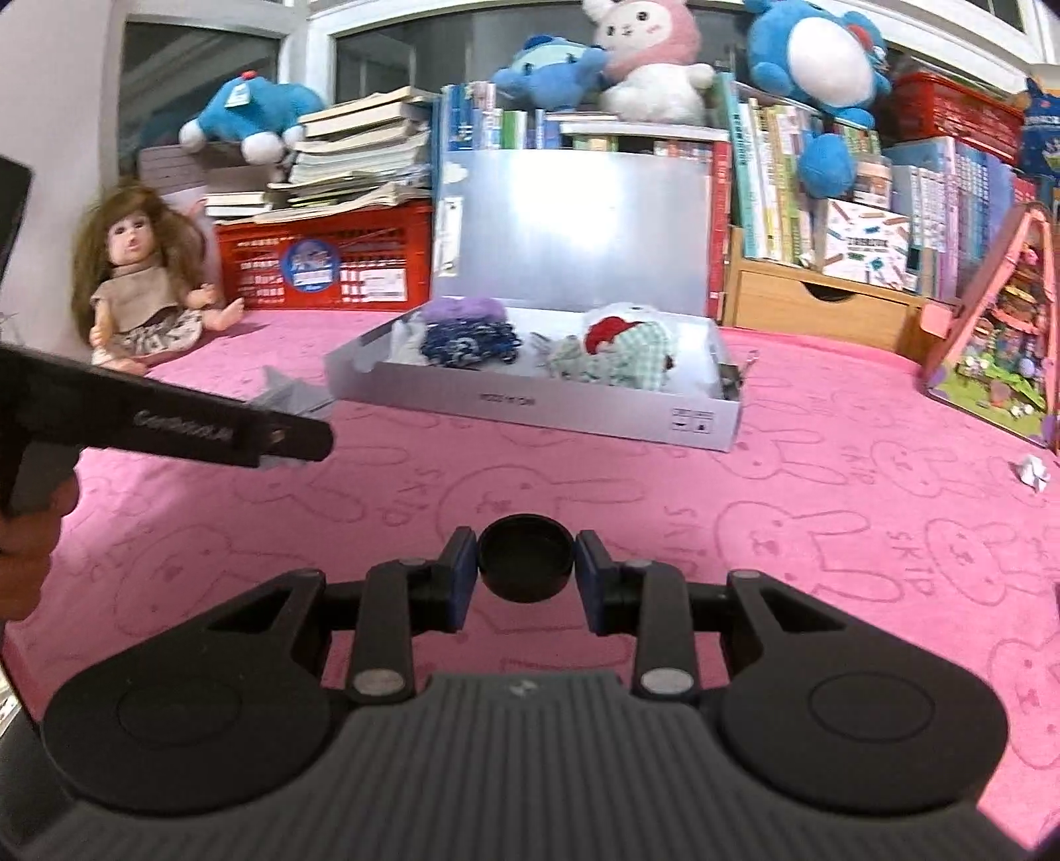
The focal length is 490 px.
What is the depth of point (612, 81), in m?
0.565
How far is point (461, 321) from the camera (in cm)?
43.9
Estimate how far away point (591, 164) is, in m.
0.517
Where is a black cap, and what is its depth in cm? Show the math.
Location: (526, 556)
Edge pixels: (526, 514), (526, 603)
Size in pixels = 603 - 514 = 89 px
True size ≈ 2.6 cm
Distance = focal length · true size / size in pixels = 490 · 2.6 / 89 = 14.3 cm
